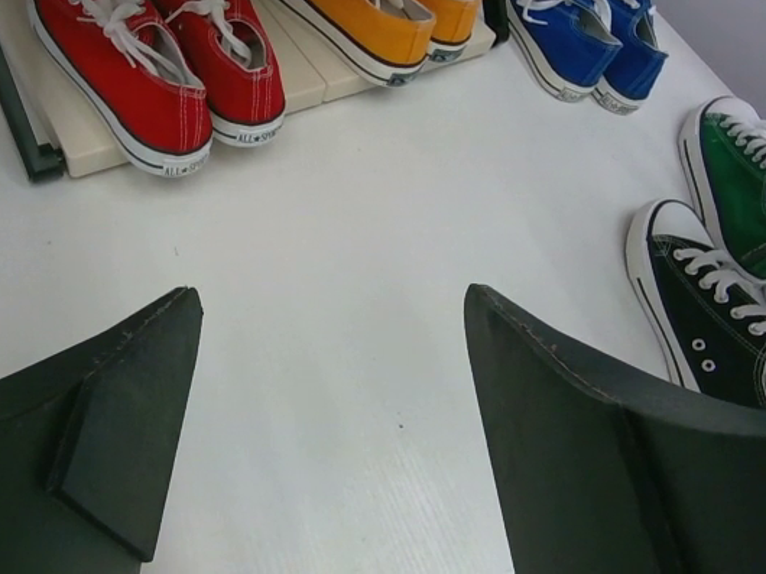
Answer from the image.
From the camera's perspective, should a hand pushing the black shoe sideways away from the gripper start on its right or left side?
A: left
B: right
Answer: A: left
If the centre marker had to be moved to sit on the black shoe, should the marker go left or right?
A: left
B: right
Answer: B: right
